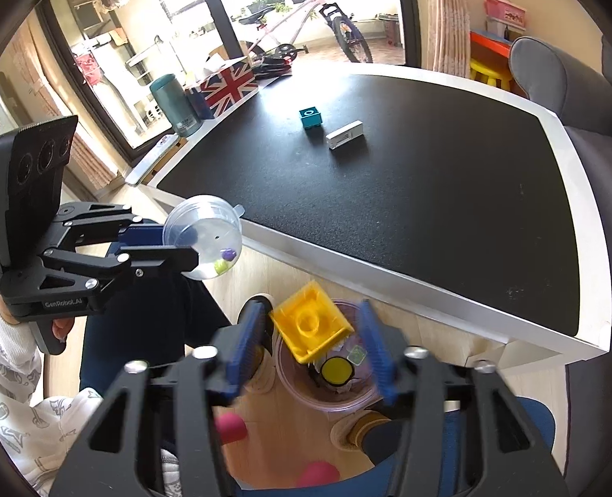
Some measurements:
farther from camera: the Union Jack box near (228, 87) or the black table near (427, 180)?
the Union Jack box

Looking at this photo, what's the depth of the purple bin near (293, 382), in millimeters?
415 mm

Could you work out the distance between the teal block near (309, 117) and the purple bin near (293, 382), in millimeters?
460 mm

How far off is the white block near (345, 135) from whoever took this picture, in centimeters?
29.5 cm

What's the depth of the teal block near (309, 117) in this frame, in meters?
0.325 m

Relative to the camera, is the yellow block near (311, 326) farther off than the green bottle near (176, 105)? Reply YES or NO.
NO

